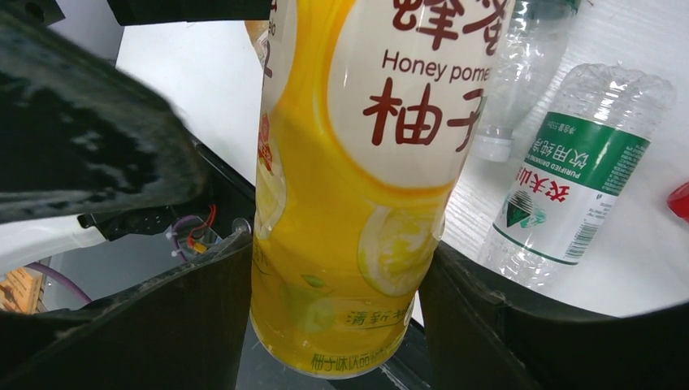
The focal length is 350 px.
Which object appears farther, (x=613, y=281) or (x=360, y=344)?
(x=613, y=281)

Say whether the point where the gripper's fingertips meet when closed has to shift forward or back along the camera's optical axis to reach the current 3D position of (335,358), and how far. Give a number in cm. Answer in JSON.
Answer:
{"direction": "back", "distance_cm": 3.7}

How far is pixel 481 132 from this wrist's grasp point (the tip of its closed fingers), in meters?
0.171

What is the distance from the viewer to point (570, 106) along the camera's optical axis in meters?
0.223

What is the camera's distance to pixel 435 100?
7.6 centimetres

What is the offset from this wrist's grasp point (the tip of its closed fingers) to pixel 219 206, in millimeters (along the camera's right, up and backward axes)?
(-154, 1, -300)

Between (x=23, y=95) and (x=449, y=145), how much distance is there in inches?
2.97

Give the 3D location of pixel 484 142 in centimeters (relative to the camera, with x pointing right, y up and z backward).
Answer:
(10.7, 3.8, -26.2)

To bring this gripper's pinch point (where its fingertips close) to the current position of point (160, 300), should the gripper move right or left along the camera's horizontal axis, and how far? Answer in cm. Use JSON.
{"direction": "left", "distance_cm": 3.5}

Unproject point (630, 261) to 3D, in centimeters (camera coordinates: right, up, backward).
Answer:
(21.9, -5.1, -26.3)

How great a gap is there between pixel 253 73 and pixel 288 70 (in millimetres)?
355

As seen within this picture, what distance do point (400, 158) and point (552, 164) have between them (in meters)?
0.193

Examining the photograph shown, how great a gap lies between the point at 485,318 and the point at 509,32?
231 millimetres

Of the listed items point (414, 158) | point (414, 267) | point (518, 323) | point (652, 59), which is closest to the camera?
point (518, 323)

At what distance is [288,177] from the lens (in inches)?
3.45

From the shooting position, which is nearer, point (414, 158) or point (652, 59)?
point (414, 158)

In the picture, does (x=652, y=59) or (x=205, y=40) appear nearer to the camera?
(x=652, y=59)

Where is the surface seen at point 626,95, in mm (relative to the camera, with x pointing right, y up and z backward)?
(170, 58, -207)

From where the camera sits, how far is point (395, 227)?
9.0 cm

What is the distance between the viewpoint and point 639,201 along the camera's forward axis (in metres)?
0.256

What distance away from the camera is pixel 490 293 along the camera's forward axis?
0.079 metres

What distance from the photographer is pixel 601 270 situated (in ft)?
0.894

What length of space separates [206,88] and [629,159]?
0.430 m

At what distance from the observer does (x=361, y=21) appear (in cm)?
6.8

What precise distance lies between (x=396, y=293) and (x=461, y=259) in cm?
2.2

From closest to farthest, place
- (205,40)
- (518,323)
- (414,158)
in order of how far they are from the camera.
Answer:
1. (518,323)
2. (414,158)
3. (205,40)

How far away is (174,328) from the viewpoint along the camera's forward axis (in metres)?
0.073
